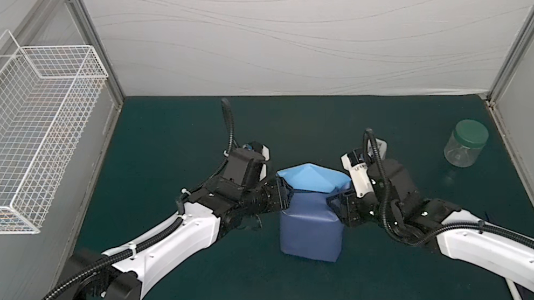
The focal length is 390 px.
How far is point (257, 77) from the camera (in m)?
1.25
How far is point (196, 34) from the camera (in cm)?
110.2
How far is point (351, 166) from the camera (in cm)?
78.3
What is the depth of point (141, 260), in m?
0.48
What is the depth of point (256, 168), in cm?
69.9
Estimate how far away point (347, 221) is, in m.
0.76
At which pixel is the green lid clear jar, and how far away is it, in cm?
(464, 147), 102.7 cm
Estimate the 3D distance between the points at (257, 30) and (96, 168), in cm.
60.6
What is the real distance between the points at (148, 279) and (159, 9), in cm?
77.5
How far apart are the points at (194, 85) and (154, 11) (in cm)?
26.9
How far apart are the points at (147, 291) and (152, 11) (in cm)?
77.0
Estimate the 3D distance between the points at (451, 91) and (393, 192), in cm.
75.2
